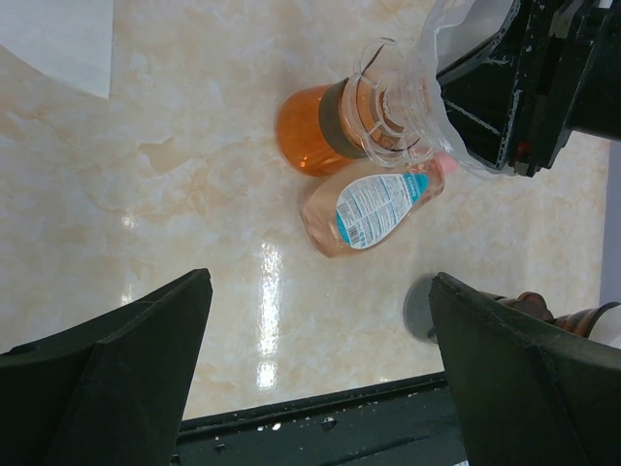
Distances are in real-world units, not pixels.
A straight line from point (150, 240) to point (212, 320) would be 0.094 metres long.
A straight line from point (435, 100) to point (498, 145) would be 0.044 metres long.
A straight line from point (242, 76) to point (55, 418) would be 0.351 metres long.
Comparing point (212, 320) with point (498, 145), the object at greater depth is point (212, 320).
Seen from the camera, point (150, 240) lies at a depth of 0.331 metres.
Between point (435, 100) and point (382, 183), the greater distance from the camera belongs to point (382, 183).
